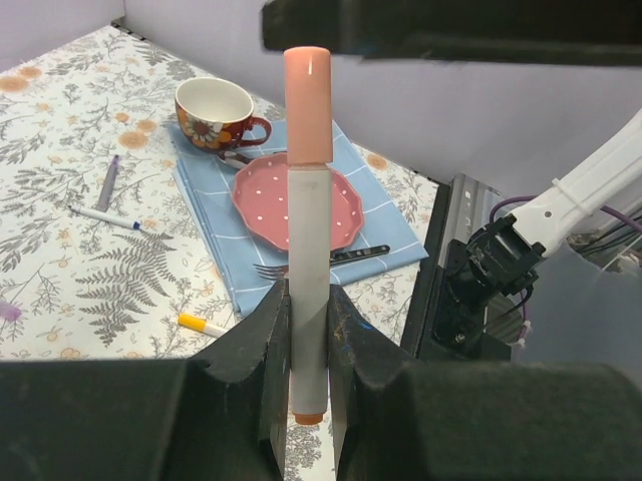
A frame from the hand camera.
(1) Placing ten identical items end to end, which would make the longer row: ten of the red flowered cup or the orange-pink pen cap at (306, 105)?
Solution: The red flowered cup.
(2) If this photo were printed on thin paper and viewed from the back against a light, which side would the red flowered cup be on, left or right?
Solution: Right.
(3) If you stood in front of the camera looking at it, would the red flowered cup be on your left?
Solution: No.
(4) With +z pointing forward from the camera, does the orange-pink pen cap at (306, 105) have the greater z coordinate compared with the red flowered cup?
Solution: No.
